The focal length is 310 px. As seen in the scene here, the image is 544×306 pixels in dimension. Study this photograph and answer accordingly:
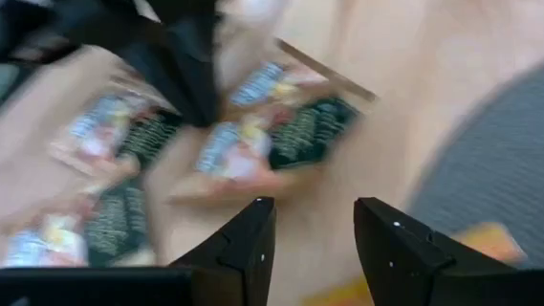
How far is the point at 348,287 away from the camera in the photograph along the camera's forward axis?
0.110 m

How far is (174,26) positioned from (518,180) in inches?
6.57

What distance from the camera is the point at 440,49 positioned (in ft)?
0.557

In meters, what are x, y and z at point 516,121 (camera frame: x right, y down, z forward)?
(0.110, -0.014, 0.133)

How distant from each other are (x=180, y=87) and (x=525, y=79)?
174mm

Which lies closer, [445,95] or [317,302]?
[317,302]

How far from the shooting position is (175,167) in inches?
6.48

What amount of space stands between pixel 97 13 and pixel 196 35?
1.77 inches

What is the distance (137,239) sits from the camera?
14.1 centimetres

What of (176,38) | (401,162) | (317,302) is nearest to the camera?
(317,302)

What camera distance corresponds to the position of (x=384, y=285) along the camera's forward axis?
8.0cm

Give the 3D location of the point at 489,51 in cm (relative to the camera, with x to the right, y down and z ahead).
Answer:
(11.8, -5.5, 16.1)

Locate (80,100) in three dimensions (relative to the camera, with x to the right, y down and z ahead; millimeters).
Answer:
(-133, -36, 219)

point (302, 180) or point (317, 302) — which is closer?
point (317, 302)

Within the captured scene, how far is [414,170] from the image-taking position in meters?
0.132

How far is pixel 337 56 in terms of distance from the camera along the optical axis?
0.186m

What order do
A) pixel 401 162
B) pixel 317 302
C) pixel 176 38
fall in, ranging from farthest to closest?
pixel 176 38, pixel 401 162, pixel 317 302

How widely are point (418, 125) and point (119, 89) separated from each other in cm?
18.8

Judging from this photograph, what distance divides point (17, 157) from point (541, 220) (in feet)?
0.903

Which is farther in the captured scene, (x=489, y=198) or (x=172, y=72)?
(x=172, y=72)

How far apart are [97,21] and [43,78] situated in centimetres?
14.2

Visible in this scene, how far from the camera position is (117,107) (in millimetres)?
201

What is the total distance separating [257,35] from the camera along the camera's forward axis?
0.216 m
